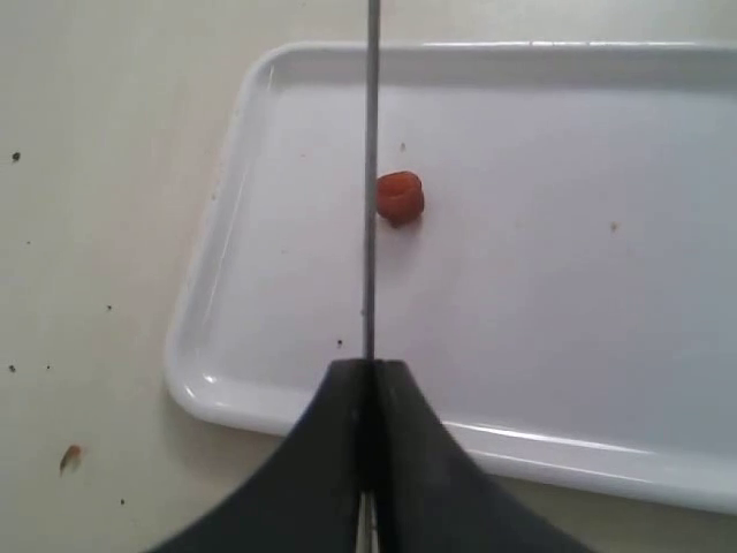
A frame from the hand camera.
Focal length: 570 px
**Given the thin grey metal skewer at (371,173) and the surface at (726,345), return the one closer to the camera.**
surface at (726,345)

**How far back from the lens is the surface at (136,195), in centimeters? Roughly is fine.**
30

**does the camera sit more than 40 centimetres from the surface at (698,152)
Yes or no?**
no

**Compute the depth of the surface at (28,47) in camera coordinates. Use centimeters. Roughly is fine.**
36

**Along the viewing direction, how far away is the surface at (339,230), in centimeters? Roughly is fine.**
26

